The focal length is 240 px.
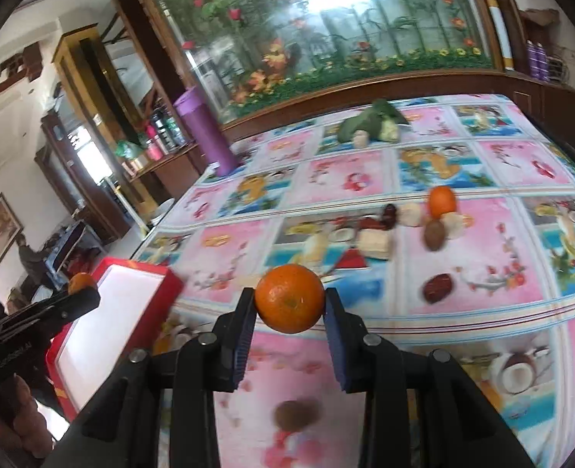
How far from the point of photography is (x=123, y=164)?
5.441 ft

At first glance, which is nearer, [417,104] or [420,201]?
[420,201]

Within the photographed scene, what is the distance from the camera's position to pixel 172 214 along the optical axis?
465 millimetres

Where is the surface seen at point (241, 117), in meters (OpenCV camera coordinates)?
(-0.284, -0.715, 1.312)

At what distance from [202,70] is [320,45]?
0.749m

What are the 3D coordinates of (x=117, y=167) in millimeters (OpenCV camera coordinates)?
(-1626, -644, 1776)

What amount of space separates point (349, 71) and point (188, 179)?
126.1 centimetres

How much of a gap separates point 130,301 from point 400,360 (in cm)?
34.9

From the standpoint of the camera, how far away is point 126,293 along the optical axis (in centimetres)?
29.8

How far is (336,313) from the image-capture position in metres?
0.095

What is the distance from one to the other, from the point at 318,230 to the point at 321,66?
1212 millimetres

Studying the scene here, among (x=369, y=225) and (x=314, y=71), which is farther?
(x=314, y=71)

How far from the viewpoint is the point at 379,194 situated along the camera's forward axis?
0.855ft

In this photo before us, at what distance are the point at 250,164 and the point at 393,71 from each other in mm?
1016

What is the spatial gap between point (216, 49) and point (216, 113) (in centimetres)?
44.8

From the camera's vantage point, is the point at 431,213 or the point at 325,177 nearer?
the point at 431,213

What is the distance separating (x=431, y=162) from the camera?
270 millimetres

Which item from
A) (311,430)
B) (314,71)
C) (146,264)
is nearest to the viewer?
(311,430)

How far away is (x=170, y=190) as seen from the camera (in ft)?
5.539

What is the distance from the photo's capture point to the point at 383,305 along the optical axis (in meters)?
0.164

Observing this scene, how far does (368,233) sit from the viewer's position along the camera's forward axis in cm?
19.2

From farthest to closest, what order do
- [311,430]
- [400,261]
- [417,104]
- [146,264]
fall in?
[417,104], [146,264], [400,261], [311,430]

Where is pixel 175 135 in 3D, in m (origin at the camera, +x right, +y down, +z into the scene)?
(-0.854, -0.750, 1.550)
